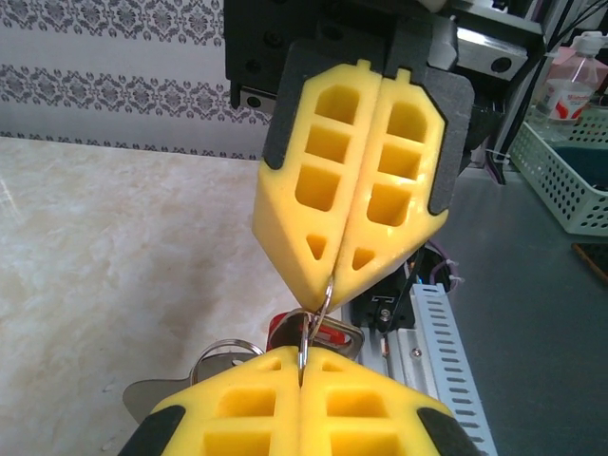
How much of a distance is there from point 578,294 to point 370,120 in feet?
1.679

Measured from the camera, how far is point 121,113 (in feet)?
2.336

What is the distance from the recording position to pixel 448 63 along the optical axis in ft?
0.334

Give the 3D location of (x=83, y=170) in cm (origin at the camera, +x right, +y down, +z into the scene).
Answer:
(-35.3, -10.0, 61.0)

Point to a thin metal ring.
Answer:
(306,340)

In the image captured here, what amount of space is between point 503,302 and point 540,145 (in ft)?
1.092

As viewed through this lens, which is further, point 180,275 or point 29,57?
point 29,57

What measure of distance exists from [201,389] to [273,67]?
10.7cm

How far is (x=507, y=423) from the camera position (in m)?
0.337

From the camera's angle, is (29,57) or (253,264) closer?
(253,264)

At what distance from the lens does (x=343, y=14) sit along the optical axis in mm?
108

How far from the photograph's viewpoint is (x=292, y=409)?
0.064 m

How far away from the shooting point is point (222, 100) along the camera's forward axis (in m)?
0.682

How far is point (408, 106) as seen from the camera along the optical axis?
0.326 feet

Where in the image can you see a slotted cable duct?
[446, 371]

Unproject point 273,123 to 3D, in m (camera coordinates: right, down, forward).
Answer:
(-0.006, -0.027, 0.095)

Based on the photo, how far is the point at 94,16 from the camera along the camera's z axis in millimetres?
611

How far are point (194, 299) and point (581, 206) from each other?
0.545 metres

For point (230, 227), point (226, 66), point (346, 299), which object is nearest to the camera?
point (346, 299)
